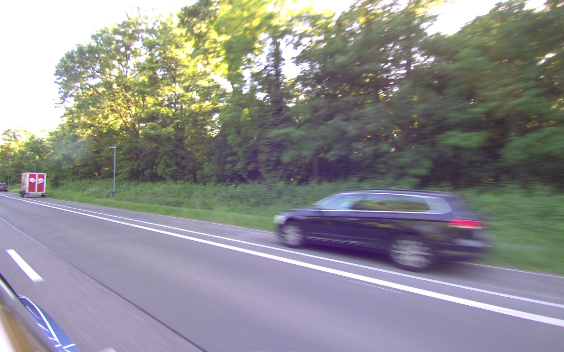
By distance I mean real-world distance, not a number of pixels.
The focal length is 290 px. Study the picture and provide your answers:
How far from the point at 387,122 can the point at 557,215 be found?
6718mm

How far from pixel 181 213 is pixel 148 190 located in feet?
53.3

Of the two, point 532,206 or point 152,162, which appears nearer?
point 532,206

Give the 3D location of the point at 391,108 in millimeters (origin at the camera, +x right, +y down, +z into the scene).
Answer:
(5409, -3068, 13976)

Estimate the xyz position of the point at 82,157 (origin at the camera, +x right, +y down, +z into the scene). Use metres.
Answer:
(-27.37, -2.32, 41.18)

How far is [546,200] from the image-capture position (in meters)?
9.91

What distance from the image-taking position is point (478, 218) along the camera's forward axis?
16.1 ft

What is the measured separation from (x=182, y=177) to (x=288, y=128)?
19.5 metres

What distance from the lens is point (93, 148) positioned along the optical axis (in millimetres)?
42625

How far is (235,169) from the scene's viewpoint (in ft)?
71.5

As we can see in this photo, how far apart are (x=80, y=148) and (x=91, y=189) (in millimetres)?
15966

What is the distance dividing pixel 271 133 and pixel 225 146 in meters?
9.76

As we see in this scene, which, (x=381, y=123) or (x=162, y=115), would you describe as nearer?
(x=381, y=123)

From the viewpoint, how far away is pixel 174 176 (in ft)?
108

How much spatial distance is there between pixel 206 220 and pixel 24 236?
19.7 ft

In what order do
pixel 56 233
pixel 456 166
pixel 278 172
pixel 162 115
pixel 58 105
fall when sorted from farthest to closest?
1. pixel 58 105
2. pixel 162 115
3. pixel 456 166
4. pixel 278 172
5. pixel 56 233

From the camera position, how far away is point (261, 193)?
57.8 feet

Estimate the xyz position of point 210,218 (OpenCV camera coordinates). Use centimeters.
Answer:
(-291, 185, 1269)

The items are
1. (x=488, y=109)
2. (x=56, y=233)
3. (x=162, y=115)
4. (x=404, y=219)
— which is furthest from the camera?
(x=162, y=115)

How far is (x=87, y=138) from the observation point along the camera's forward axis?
123ft

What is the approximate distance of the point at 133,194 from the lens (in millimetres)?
28060

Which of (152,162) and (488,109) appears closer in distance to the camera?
(488,109)

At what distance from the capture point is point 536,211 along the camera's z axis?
9281 millimetres
